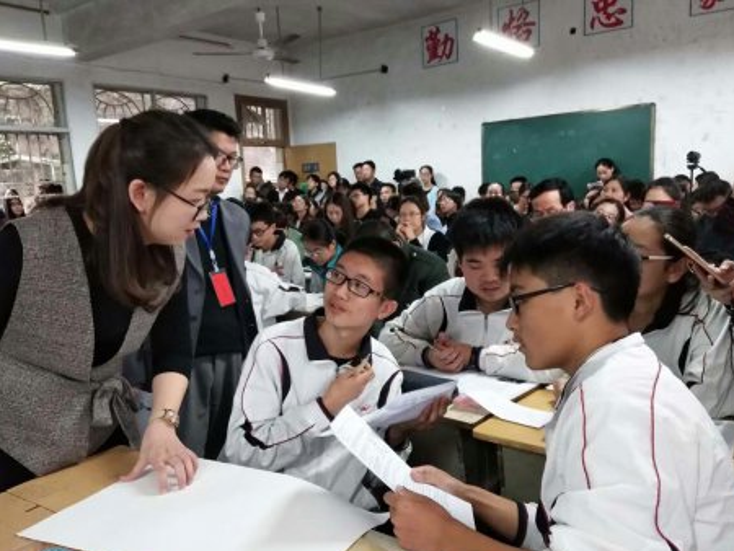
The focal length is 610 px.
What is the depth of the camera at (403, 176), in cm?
880.5
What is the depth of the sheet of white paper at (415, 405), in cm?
120.9
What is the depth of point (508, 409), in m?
1.675
